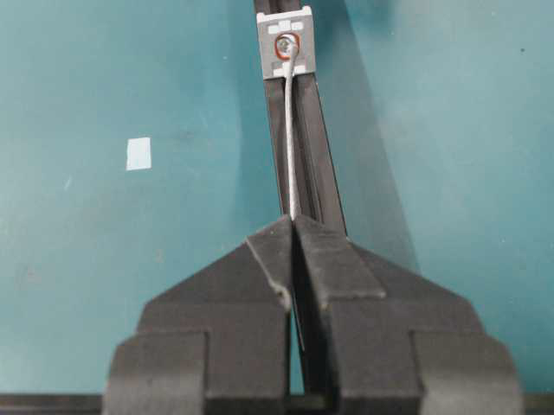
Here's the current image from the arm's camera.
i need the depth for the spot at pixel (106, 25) 29.8 centimeters
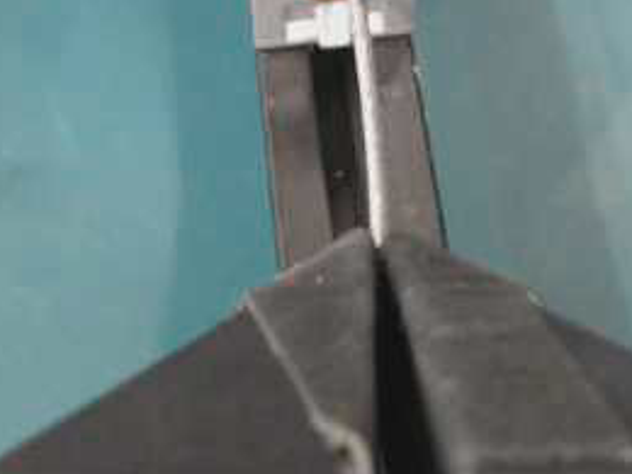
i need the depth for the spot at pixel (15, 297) 22.1 centimeters
